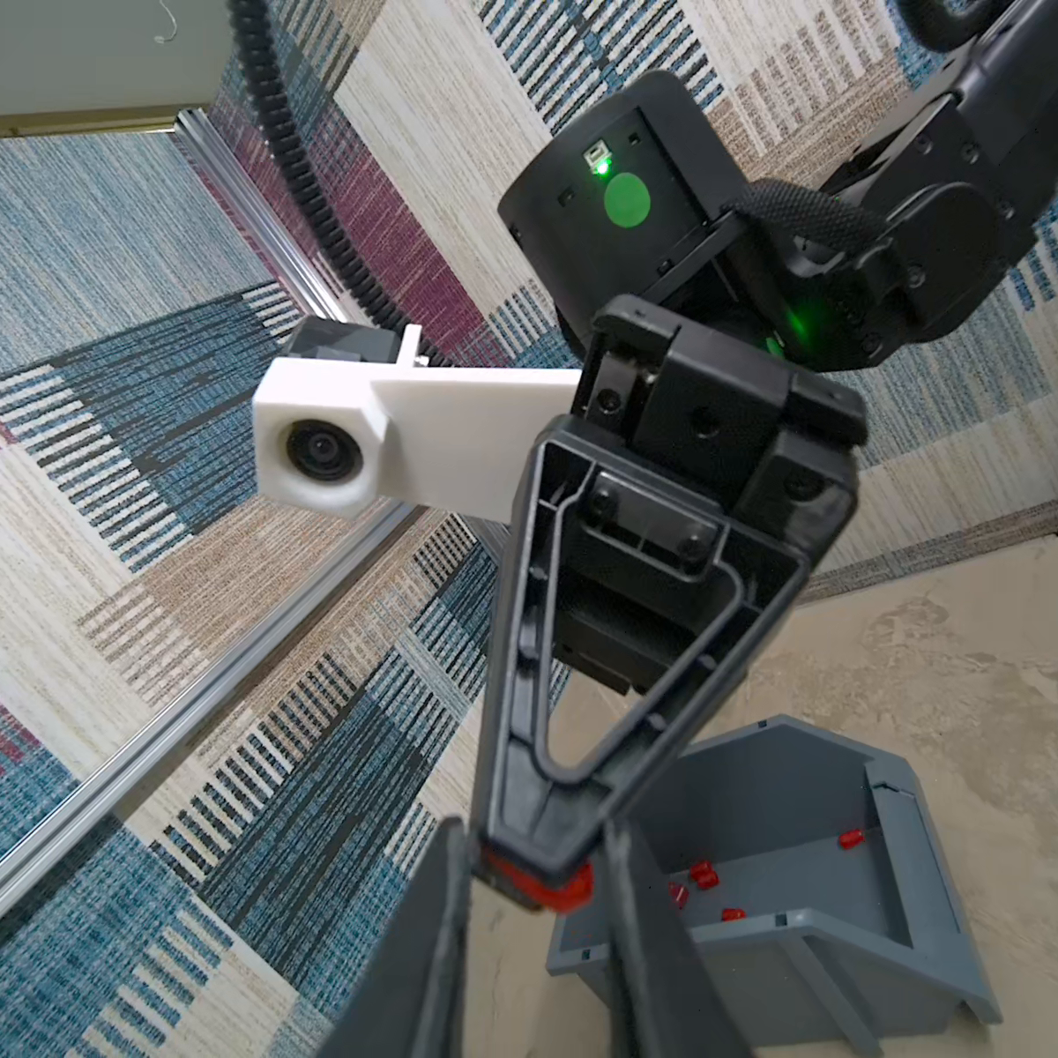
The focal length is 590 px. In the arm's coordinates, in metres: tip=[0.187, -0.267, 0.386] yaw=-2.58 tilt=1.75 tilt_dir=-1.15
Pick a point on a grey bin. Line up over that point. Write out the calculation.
Grey bin: pixel (848, 957)
Spot straight below the gripper: (543, 849)
Offset right in the picture ≈ -0.004 m
Offset up in the picture ≈ 0.181 m, after correcting for the viewing angle (in raw pixels, the point is below the landing spot)
Picture right, in the arm's axes = (cos(yaw), sin(yaw)) = (cos(-2.58), sin(-2.58)) = (-0.846, -0.533)
Picture up, in the arm's axes = (-sin(yaw), cos(yaw)) = (0.533, -0.846)
Move = offset right * picture right + offset up * picture up = -0.004 * (-0.846, -0.533) + 0.181 * (0.533, -0.846) = (0.100, -0.151) m
Target = tip + move = (0.187, -0.267) + (0.100, -0.151) = (0.287, -0.418) m
Length of the move = sqrt(0.100^2 + (-0.151)^2) = 0.181 m
Lined up before moving (within 0.02 m)? 0.181 >= 0.02, so no
